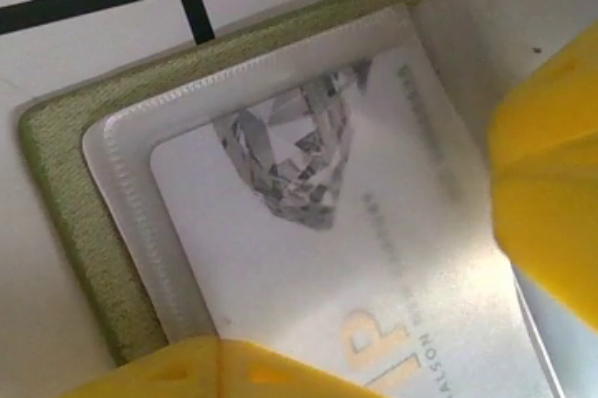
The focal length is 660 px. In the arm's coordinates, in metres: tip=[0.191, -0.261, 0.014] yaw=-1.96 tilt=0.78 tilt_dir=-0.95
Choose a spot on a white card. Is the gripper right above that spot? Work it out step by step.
White card: at (339, 265)
Where the gripper would land: (191, 366)
Offset right in the image ≈ 0.022 m
Offset up in the image ≈ 0.015 m
Image right, in the arm's axes = (cos(yaw), sin(yaw)) = (cos(-1.96), sin(-1.96)) = (-0.379, -0.925)
Image up, in the arm's axes = (-sin(yaw), cos(yaw)) = (0.925, -0.379)
Move = offset right × image right + offset up × image up = 0.022 × (-0.379, -0.925) + 0.015 × (0.925, -0.379) = (0.006, -0.026) m
Target = tip + move = (0.191, -0.261) + (0.006, -0.026) = (0.197, -0.287) m
Length of the move = √(0.006² + (-0.026)²) = 0.027 m
Lined up (within 0.02 m)? 0.027 ≥ 0.02, so no
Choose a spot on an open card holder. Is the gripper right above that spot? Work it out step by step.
Open card holder: at (66, 213)
Where the gripper would land: (191, 366)
Offset right in the image ≈ -0.020 m
Offset up in the image ≈ 0.023 m
Image right, in the arm's axes = (cos(yaw), sin(yaw)) = (cos(-1.96), sin(-1.96)) = (-0.379, -0.925)
Image up, in the arm's axes = (-sin(yaw), cos(yaw)) = (0.925, -0.379)
Move = offset right × image right + offset up × image up = -0.020 × (-0.379, -0.925) + 0.023 × (0.925, -0.379) = (0.029, 0.010) m
Target = tip + move = (0.191, -0.261) + (0.029, 0.010) = (0.220, -0.251) m
Length of the move = √(0.029² + 0.010²) = 0.031 m
Lined up (within 0.02 m)? 0.031 ≥ 0.02, so no
